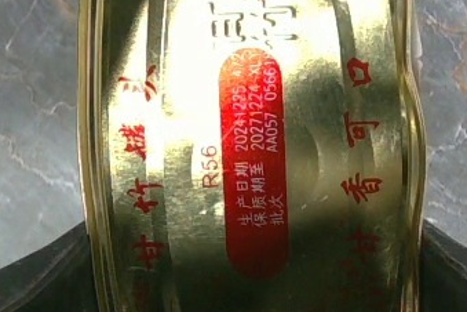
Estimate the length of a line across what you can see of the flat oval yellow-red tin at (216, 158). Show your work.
True size ~ 7.4 cm
Endpoints: (81, 158), (423, 158)
Apparent size = 423 - 81 = 342 px
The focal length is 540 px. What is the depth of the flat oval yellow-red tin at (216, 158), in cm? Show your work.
Distance = focal length * true size / apparent size = 540 * 7.4 / 342 = 11.7 cm
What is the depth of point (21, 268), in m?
0.098
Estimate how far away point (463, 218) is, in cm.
25.5
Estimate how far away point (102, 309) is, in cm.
11.8
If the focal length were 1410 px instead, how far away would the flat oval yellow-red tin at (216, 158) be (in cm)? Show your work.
Distance = focal length * true size / apparent size = 1410 * 7.4 / 342 = 30.5 cm
